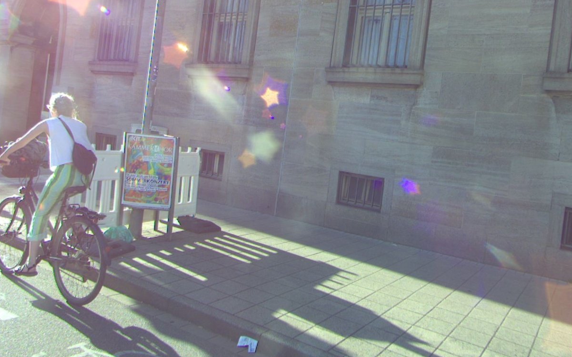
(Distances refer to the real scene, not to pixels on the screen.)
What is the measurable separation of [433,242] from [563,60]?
2.96 metres

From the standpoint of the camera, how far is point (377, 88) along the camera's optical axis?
7.34 m

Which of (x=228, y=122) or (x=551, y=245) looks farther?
(x=228, y=122)

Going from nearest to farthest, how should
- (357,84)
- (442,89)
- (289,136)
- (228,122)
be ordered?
(442,89) < (357,84) < (289,136) < (228,122)

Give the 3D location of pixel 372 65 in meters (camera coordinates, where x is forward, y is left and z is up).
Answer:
(7.79, -1.47, 1.84)

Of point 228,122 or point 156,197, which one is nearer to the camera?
point 156,197

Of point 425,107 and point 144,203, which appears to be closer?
point 144,203

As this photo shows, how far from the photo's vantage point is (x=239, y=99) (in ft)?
29.5

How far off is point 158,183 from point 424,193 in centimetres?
376

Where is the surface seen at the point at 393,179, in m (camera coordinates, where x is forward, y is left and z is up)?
(7.19, -1.66, -0.01)

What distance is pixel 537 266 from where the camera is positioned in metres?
6.01

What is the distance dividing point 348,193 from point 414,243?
1435mm

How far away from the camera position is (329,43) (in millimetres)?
7886

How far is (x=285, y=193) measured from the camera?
329 inches

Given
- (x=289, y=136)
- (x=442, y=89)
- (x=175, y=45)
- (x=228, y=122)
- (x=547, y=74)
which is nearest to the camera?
(x=547, y=74)

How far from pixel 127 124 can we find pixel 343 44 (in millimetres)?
5608

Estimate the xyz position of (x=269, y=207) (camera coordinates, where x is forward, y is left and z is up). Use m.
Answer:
(8.47, 0.29, -0.49)

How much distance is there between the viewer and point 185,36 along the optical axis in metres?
9.88

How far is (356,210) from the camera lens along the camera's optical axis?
7520mm

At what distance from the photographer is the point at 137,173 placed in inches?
233

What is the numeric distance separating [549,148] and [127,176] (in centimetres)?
540

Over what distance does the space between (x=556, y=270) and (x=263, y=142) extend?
5.10 metres

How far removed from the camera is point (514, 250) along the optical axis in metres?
6.19
